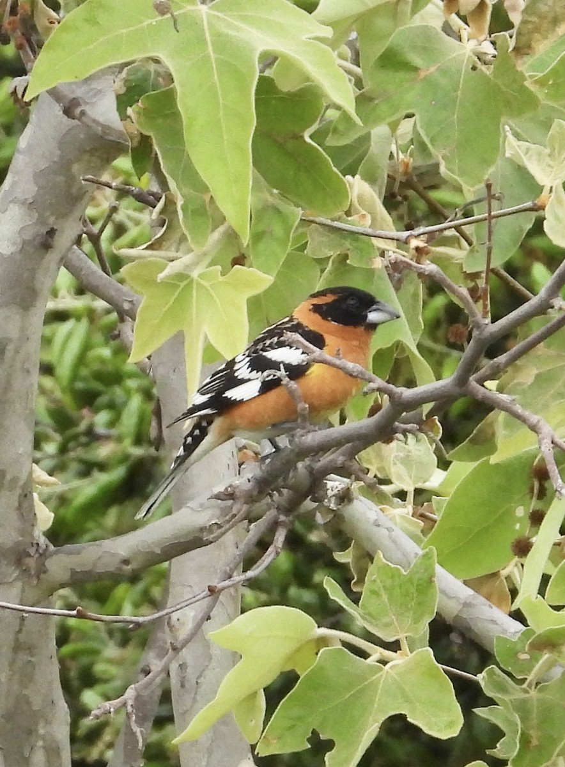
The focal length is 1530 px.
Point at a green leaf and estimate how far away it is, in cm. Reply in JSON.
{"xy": [444, 98], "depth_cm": 71.1}
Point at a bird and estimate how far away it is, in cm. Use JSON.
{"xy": [264, 387], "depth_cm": 93.9}
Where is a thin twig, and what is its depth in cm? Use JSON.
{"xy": [422, 230], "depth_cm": 68.7}
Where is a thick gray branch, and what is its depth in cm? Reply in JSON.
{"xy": [134, 547], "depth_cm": 79.6}
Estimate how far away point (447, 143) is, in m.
0.707
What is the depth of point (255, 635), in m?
0.652
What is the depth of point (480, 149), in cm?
70.3
